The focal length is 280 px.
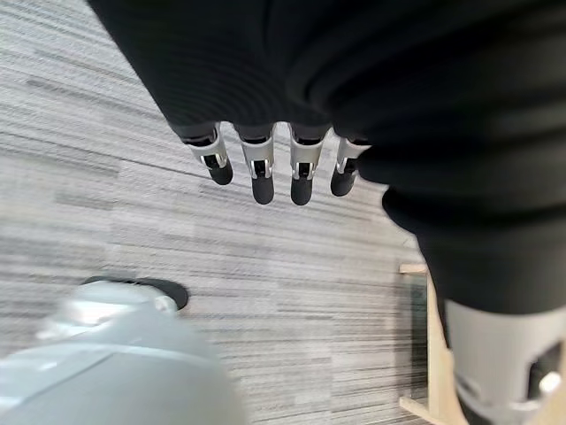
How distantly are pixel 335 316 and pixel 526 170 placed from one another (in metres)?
0.723

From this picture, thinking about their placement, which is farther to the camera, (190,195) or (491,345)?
(190,195)

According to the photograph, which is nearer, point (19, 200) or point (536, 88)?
point (536, 88)

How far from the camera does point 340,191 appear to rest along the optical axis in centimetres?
19.3

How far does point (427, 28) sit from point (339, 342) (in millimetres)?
763

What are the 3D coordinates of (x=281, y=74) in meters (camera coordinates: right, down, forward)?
(-0.002, -0.038, 0.068)

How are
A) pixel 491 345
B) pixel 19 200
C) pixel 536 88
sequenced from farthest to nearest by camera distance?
pixel 19 200
pixel 491 345
pixel 536 88

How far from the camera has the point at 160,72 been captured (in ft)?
0.241

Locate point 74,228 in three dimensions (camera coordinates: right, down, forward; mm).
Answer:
(-383, 0, 496)

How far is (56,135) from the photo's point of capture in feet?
1.621

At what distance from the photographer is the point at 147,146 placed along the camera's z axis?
0.560m

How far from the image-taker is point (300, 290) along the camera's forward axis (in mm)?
680

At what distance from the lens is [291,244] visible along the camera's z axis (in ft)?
2.223

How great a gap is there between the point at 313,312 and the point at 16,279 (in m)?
0.577

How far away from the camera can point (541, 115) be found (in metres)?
0.043

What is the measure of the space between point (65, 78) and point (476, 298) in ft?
2.292

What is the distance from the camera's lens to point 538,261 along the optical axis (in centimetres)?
5.2

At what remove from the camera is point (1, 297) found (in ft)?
1.449

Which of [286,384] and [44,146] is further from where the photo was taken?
[286,384]

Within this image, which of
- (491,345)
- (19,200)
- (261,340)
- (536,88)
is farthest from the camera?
(261,340)

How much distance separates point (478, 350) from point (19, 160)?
25.92 inches

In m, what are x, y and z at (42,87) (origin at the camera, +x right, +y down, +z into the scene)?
(-0.439, -0.252, 0.489)

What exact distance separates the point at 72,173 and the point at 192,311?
33.7 cm
